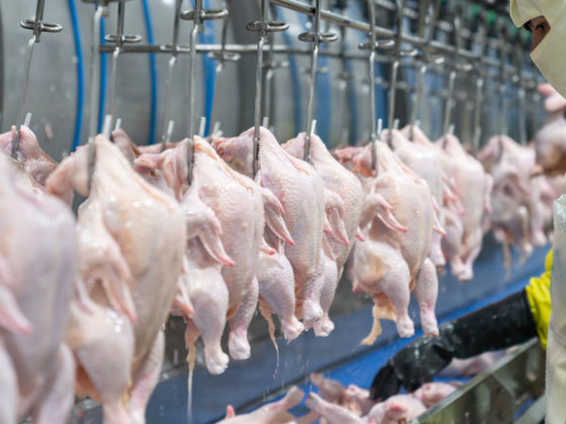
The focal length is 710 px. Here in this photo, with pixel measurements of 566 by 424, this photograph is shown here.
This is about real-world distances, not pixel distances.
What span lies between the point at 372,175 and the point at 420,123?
8.84 ft

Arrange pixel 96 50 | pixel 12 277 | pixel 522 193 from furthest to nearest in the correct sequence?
pixel 522 193, pixel 96 50, pixel 12 277

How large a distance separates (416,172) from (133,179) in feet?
4.69

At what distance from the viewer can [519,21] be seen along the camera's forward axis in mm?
2276

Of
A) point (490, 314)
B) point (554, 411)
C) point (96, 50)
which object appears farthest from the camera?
point (490, 314)

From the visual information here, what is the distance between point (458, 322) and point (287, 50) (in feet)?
4.73

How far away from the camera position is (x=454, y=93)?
5.23 meters

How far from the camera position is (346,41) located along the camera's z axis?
14.6 feet

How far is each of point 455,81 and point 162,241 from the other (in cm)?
482

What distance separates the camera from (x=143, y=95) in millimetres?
3084

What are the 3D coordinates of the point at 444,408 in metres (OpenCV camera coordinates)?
(0.55, 0.67, 2.41)

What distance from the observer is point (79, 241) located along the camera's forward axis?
49.1 inches

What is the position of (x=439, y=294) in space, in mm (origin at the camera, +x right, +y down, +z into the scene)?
(1013, 536, 4587)

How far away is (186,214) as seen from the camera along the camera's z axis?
5.05 ft

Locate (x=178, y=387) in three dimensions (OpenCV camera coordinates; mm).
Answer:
(-409, 690, 2788)

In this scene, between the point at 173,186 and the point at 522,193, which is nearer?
the point at 173,186

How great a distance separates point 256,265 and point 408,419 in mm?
1277

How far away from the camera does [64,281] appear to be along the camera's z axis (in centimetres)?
113

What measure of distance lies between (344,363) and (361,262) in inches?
54.1

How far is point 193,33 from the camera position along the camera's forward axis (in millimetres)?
1594

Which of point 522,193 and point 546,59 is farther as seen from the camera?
point 522,193

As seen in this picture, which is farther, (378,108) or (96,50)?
(378,108)

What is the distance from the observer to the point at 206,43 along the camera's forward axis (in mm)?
3319
